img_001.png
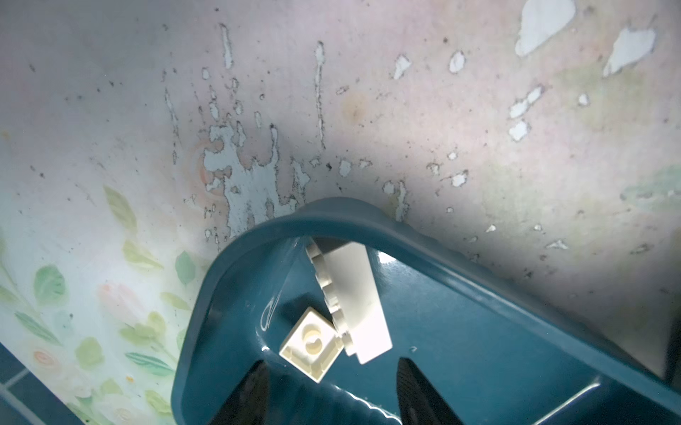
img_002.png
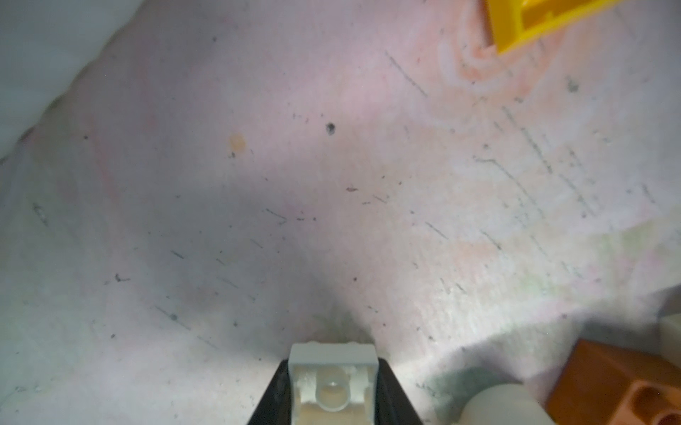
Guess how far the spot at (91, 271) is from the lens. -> Around 9.8 cm.
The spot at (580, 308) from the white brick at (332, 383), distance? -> roughly 9.4 cm
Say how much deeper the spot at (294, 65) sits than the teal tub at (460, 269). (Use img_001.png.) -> Approximately 4.3 cm.
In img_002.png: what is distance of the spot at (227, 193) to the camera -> 8.7 cm or so.
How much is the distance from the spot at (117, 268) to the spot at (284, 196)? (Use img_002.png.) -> Approximately 7.5 cm.
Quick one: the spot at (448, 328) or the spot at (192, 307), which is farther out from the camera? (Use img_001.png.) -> The spot at (192, 307), it's more distant.
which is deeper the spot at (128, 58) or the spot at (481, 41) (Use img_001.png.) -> It would be the spot at (128, 58).
